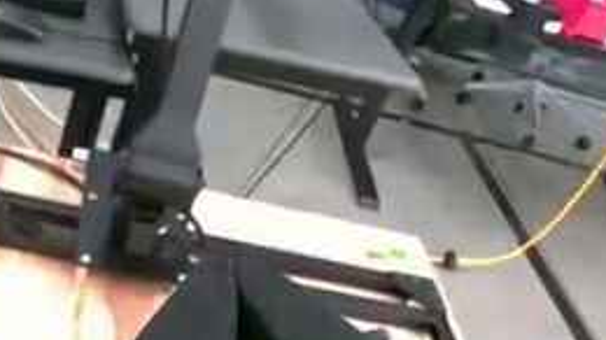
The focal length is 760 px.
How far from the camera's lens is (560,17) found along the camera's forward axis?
258.7cm

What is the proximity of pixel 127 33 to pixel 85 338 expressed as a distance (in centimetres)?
55.7

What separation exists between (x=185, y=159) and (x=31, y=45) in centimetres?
39.7

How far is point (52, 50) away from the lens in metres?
1.01

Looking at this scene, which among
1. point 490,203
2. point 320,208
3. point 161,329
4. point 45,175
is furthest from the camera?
point 490,203

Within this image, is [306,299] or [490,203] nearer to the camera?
[306,299]

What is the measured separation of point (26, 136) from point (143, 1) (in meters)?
1.31

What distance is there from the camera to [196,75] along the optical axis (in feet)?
2.37

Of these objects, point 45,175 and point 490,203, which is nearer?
point 45,175

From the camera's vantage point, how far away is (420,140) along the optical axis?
3465 millimetres

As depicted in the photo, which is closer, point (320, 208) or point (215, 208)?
point (215, 208)

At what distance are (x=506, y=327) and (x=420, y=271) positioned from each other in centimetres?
165.0

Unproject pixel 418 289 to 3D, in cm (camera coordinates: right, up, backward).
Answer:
(13.5, -14.7, -96.7)

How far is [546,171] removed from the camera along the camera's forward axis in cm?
370.0

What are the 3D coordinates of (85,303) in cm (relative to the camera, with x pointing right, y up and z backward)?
(-22.2, -13.6, -74.5)

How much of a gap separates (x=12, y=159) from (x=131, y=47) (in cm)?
26.8

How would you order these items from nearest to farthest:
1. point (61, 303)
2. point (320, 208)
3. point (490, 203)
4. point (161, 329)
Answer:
point (161, 329)
point (61, 303)
point (320, 208)
point (490, 203)

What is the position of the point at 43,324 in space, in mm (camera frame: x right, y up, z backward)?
(-251, -150, -700)

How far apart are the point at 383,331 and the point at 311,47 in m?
0.46

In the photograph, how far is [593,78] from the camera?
14.621 feet

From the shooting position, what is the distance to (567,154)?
3.90m

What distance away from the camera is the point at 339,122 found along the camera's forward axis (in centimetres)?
329.3

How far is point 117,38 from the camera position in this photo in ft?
3.60
